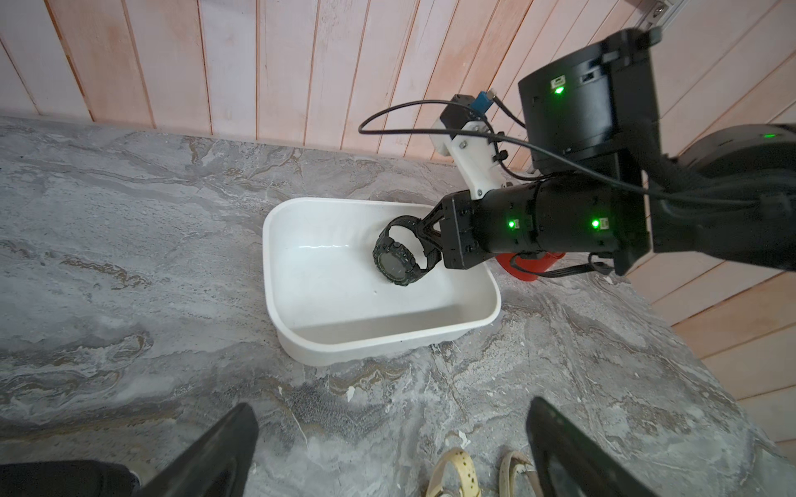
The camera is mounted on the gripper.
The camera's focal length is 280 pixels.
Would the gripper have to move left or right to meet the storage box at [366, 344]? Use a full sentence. With respect to the fingers, the storage box at [366, 344] is located on the left.
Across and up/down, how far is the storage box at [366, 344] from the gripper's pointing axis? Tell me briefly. It's 2.0 cm to the left and 7.2 cm down.
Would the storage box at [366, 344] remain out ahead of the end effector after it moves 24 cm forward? no
